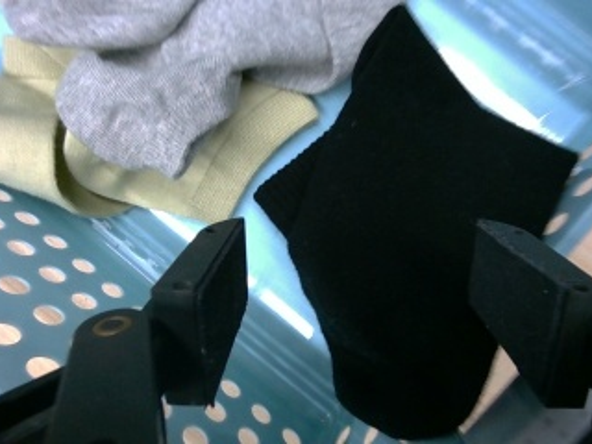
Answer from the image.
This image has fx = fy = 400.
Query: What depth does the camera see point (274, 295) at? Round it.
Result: approximately 17 centimeters
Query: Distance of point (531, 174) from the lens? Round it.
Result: approximately 13 centimeters
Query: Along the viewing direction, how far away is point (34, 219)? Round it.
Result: approximately 17 centimeters
